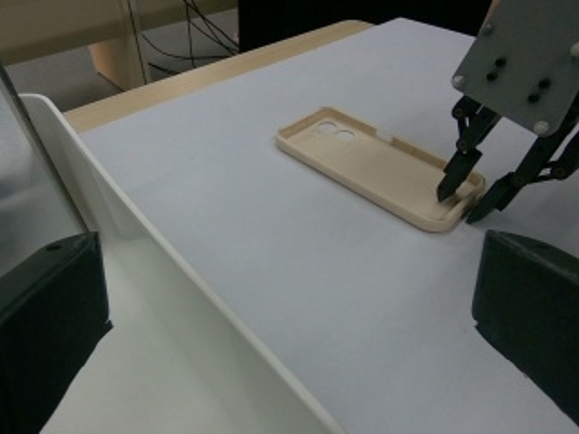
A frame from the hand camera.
Find the distance between pixel <294, 225> and the camera. Answer in centimetres. Leave out the unit. 28.8
I'm trying to tell which is farther from the camera, pixel <360, 328> or pixel <306, 203>. pixel <306, 203>
If you measured straight from pixel <17, 389> to pixel <294, 225> with a ruler, what would you get, in centimetres? Leave out the unit. 23.4
